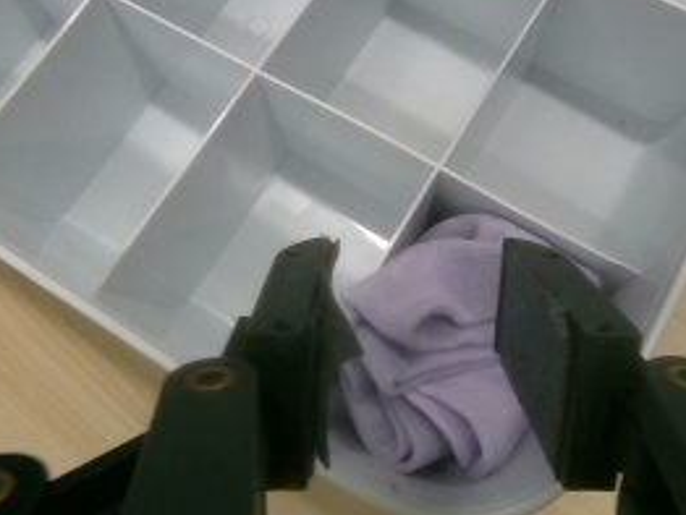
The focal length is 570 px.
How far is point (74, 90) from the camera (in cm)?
19.1
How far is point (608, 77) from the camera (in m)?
0.20
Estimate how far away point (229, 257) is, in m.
0.21
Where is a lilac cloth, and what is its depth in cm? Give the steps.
Location: (435, 409)
Opposite edges: (427, 463), (444, 223)
Apparent size = √((444 - 427)² + (463 - 223)²) = 241 px
Actual size ≈ 6.4 cm
Depth = focal length · actual size / apparent size = 570 · 6.4 / 241 = 15.1 cm
